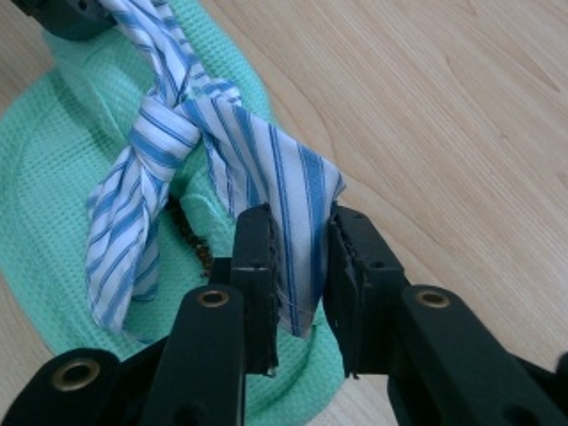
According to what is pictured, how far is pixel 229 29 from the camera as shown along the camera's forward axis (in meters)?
0.21

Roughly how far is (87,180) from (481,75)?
223mm

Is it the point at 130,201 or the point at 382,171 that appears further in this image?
the point at 382,171

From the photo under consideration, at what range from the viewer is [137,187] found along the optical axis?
0.10 metres

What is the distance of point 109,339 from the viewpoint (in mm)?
132

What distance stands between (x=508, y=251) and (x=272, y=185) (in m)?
0.15

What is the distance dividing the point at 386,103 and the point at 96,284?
16.9 centimetres

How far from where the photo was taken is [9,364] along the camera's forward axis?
124 millimetres

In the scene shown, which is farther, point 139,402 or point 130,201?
point 130,201

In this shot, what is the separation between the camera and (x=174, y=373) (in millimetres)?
52

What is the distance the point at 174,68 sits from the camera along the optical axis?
10.1 centimetres

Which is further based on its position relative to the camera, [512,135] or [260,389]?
[512,135]

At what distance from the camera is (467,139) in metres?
0.21

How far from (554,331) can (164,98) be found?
7.41 inches

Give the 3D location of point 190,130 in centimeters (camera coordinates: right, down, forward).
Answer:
(-2.4, -2.1, 9.8)

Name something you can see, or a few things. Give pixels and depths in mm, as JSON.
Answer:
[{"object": "counter", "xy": [467, 114], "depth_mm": 217}, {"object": "green cloth", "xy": [22, 205], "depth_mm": 144}, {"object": "striped strip", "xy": [181, 125], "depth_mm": 98}]

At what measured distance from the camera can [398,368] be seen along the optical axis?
70mm

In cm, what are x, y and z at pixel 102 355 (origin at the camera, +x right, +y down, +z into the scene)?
(-2.9, 2.3, 6.0)
